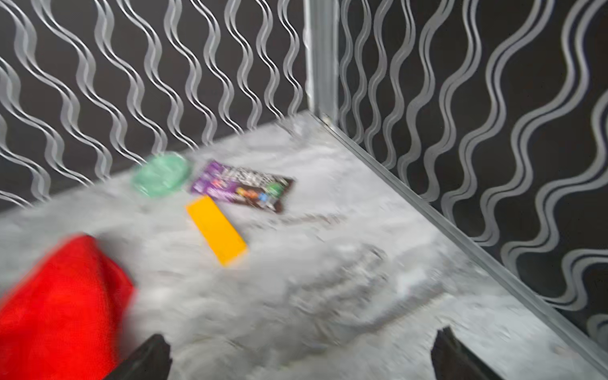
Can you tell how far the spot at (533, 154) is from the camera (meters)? 0.235 meters
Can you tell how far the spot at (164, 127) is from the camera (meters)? 0.425 meters
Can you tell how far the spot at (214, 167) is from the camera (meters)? 0.360 meters
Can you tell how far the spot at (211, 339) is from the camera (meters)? 0.223 meters
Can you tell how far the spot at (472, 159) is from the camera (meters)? 0.293 meters
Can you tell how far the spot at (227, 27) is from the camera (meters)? 0.396 meters
